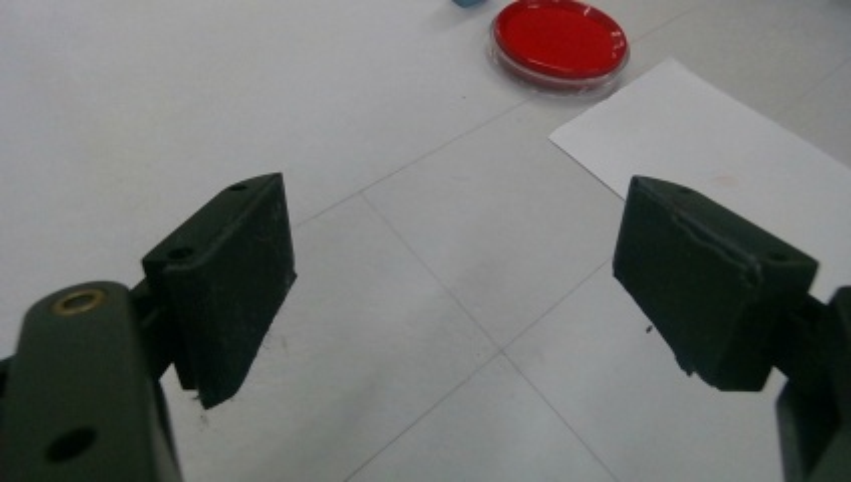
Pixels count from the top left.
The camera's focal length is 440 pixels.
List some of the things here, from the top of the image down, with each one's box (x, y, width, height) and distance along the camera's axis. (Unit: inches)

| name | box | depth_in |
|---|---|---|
| red petri dish | [492, 0, 136, 90] | 9.7 |
| white paper sheet | [550, 60, 301, 241] | 9.1 |

